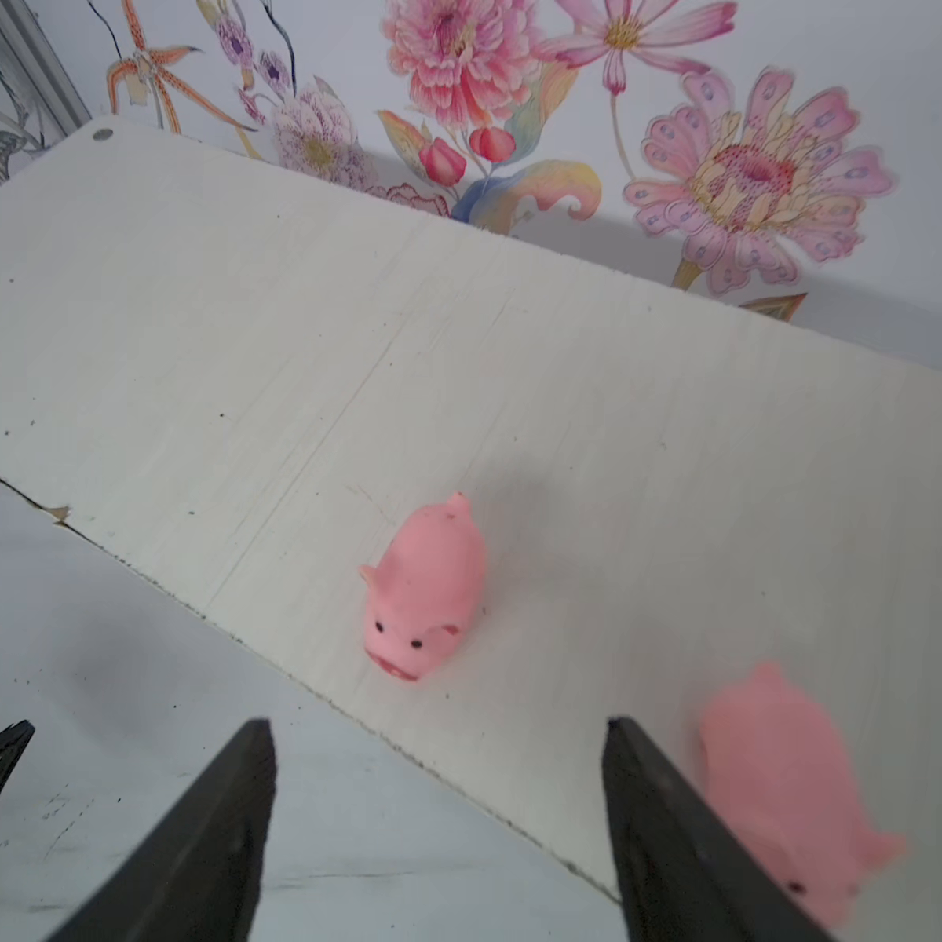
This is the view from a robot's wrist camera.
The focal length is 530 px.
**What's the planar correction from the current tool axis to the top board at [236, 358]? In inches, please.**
Left 3.4 in and up 0.8 in.

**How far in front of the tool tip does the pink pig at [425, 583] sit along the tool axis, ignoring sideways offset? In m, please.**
0.050 m.

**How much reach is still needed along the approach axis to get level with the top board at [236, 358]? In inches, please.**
6.1 in.

